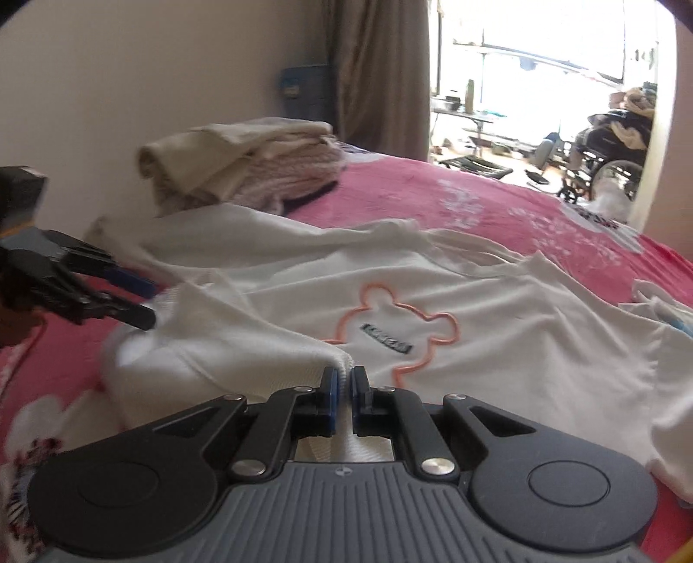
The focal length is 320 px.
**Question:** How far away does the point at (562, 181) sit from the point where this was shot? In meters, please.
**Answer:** 1.54 metres

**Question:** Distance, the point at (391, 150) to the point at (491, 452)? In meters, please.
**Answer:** 1.56 metres

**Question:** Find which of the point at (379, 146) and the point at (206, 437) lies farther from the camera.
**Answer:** The point at (379, 146)

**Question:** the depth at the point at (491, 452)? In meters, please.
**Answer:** 0.06 metres

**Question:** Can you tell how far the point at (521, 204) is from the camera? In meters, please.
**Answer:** 0.49 metres

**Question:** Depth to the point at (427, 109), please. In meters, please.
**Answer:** 1.25 metres

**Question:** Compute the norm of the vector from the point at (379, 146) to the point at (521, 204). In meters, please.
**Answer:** 1.14 metres

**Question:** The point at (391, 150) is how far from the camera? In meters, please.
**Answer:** 1.43 metres

